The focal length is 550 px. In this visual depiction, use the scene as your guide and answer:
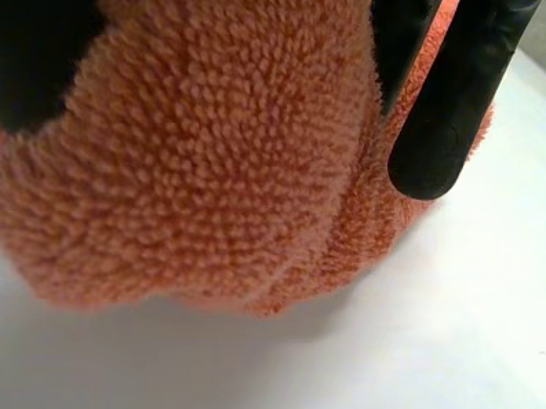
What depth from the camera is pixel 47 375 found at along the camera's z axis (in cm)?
10.1

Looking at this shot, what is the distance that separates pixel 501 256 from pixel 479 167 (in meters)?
0.070

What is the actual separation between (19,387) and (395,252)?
0.410 feet

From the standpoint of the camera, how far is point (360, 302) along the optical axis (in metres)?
0.159

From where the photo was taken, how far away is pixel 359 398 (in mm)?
134

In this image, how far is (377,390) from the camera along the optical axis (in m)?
0.139

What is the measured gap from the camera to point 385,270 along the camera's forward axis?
17.6 centimetres

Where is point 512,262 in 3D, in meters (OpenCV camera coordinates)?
(0.098, 0.024, 0.225)

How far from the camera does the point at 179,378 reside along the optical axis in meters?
0.114

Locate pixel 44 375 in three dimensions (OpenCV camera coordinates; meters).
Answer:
(-0.042, 0.032, 0.100)

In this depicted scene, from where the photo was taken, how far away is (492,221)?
244mm

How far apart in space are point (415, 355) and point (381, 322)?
0.51 inches

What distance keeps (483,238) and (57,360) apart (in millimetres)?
177

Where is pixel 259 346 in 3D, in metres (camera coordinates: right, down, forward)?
(-0.003, 0.033, 0.130)

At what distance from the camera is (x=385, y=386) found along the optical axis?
5.55 inches

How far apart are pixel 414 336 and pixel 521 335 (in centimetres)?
5.5

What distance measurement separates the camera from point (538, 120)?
42.7 cm
